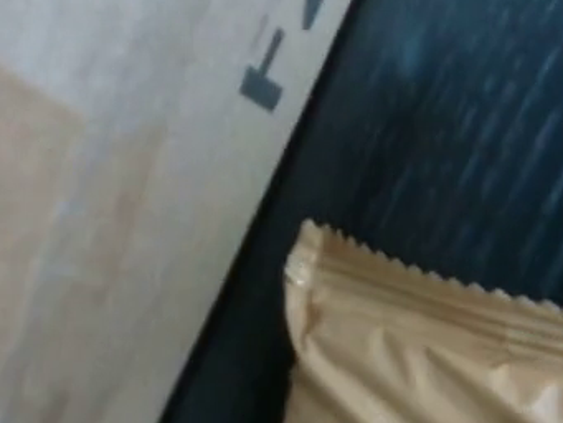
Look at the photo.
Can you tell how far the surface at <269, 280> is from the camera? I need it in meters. 0.133 meters
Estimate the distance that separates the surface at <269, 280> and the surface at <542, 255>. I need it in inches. 1.4 inches
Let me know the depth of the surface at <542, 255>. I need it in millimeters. 122 millimeters
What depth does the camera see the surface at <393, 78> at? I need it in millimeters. 131 millimeters
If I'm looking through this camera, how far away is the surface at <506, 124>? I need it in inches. 5.0 inches
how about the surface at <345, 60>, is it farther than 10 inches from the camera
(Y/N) N
